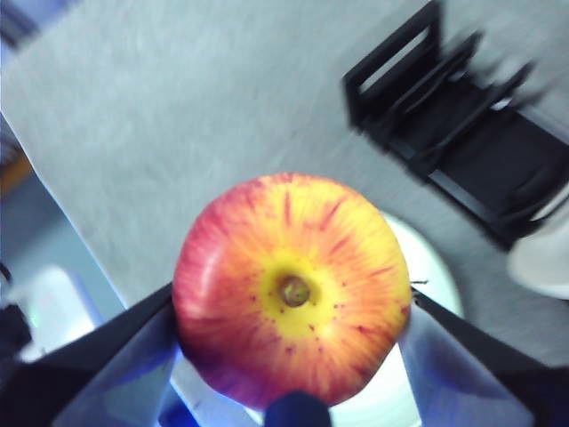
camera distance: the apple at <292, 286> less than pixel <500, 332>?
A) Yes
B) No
A)

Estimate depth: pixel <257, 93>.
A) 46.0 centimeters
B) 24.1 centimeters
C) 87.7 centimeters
A)

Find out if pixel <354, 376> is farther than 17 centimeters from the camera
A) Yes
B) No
B)

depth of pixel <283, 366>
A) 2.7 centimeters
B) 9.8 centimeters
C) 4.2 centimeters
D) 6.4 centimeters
B)

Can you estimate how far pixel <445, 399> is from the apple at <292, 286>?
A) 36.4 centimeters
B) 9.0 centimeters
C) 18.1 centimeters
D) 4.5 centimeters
D)

